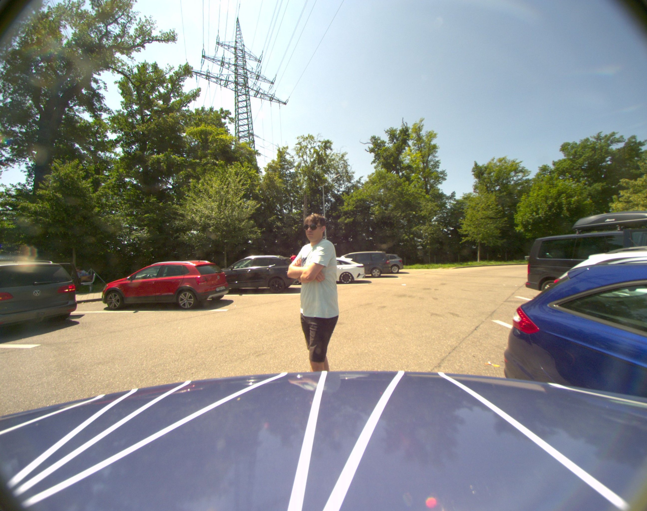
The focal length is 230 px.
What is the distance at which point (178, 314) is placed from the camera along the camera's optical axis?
6944mm

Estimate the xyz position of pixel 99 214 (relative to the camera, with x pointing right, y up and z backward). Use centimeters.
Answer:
(-1250, 242, -1264)

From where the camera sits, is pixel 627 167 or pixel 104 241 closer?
pixel 104 241

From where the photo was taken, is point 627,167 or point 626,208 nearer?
point 626,208

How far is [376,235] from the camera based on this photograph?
31790mm

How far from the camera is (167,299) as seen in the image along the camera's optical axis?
6833mm

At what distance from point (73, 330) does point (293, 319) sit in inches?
275

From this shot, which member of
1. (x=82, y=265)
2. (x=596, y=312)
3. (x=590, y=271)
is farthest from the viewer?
(x=82, y=265)

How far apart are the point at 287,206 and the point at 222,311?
21763 mm

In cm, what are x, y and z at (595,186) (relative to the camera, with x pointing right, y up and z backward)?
(5125, 1360, -4307)

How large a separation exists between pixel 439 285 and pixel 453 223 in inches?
1042

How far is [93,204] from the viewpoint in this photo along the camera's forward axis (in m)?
12.2

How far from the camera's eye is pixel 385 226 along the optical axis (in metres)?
28.7

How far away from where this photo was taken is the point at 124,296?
7032mm

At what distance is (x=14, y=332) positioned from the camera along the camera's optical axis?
5551 mm

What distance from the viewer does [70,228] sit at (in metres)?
11.8

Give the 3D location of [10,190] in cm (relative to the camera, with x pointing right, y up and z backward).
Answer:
(-2497, 540, -1805)

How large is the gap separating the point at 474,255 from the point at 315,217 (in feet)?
90.2

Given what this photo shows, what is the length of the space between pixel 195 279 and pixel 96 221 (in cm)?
999

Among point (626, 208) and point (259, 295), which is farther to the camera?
point (626, 208)

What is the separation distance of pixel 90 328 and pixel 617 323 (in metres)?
8.84

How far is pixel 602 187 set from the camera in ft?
142

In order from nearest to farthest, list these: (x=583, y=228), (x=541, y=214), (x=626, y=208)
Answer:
(x=583, y=228)
(x=626, y=208)
(x=541, y=214)
